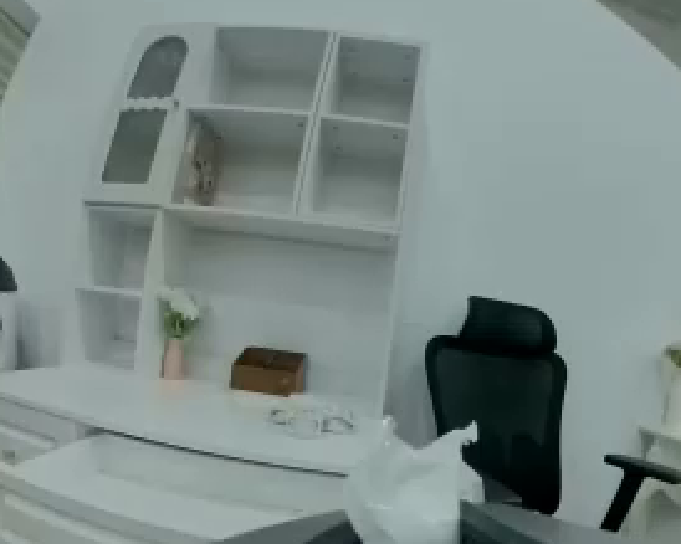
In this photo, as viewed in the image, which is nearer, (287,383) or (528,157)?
(287,383)

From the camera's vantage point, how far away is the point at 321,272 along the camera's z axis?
1.238 metres

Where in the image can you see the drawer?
[177, 475]

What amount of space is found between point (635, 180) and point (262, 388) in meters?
1.561

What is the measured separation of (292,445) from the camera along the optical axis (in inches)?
25.70

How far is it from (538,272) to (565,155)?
47.9cm

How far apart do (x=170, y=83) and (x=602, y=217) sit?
1542 mm

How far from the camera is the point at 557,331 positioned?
1140 mm

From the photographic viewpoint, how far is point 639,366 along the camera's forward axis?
1089 mm

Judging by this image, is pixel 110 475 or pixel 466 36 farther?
pixel 466 36

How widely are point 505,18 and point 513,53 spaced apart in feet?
0.614

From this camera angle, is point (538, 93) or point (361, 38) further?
point (538, 93)

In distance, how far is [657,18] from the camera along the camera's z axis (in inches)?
127.38

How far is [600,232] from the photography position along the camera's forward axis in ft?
3.881

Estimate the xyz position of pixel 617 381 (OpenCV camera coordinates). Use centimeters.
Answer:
(100.7, 38.1, 108.8)

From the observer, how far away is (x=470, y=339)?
1024mm

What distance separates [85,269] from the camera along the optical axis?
109.7 centimetres

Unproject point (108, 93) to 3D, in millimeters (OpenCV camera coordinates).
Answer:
(-821, -635, 1223)
